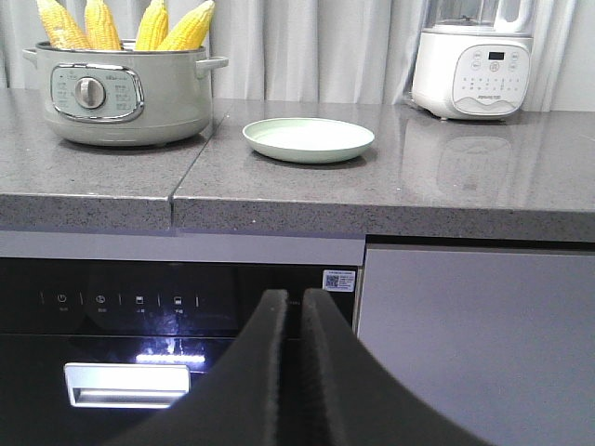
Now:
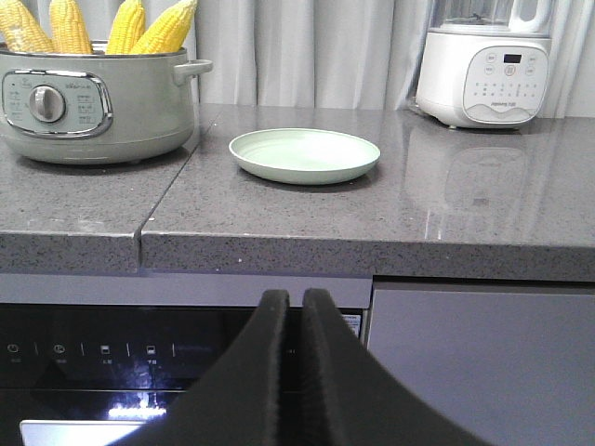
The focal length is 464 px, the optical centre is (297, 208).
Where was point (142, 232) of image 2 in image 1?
[174, 197]
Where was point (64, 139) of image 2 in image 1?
[103, 123]
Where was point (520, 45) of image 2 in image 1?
[503, 44]
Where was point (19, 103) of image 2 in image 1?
[65, 92]
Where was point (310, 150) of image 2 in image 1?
[313, 136]
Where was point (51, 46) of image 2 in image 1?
[88, 45]
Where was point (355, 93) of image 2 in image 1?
[356, 89]
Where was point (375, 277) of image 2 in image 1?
[367, 237]
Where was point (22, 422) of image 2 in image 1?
[66, 364]
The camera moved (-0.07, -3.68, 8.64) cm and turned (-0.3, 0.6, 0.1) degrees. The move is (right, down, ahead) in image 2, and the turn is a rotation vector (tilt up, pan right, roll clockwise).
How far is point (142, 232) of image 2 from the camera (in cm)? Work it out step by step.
Same point in image 1: (174, 197)
Lens distortion: small
With the camera's turn undone = (174, 197) rotated by (0.3, -0.6, -0.1) degrees = (169, 195)
Parallax in y = 195 - 232 = -37 px
Pixels from centre = 195 - 208 = -13 px
Depth = (focal length * move down - pixels from centre * move ahead) / parallax = (464 * (-3.68) - (-13) * 8.64) / (-37) = (-1707.52 - (-112.32)) / (-37) = -1595.2 / (-37) = 43.1 cm
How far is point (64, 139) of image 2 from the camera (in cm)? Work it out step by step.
Same point in image 1: (103, 123)
Lens distortion: small
With the camera's turn undone = (103, 123) rotated by (0.3, -0.6, -0.1) degrees = (97, 120)
Parallax in x = 97 - 64 = 33 px
Pixels from centre = 97 - 297 = -200 px
Depth = (focal length * move right - pixels from centre * move ahead) / parallax = (464 * (-0.07) - (-200) * 8.64) / 33 = (-32.48 - (-1728)) / 33 = 1695.52 / 33 = 51.4 cm
